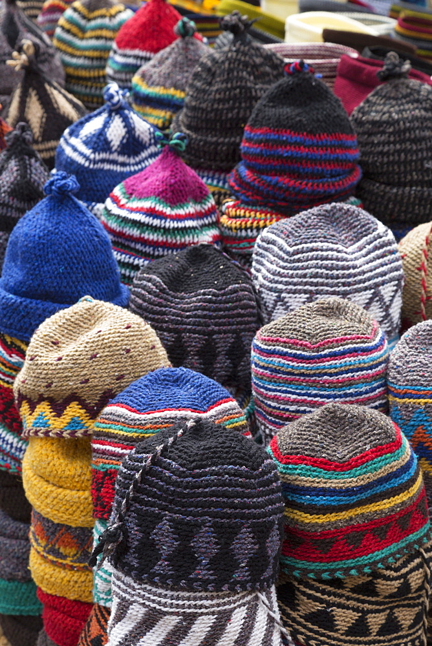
What does the knitted hat located at <294, 156> measure across?
[1] 1.3 feet
[2] 0.7 feet
2
Before I go further, how long is the yellow knitted hat located at <82, 366>?
[1] 0.3 feet
[2] 0.7 feet
[3] 1.5 feet
[4] 3.3 feet
2
the depth at the striped knitted hat located at <225, 97>?
[1] 3.7 feet
[2] 6.5 feet
[3] 2.1 feet
2
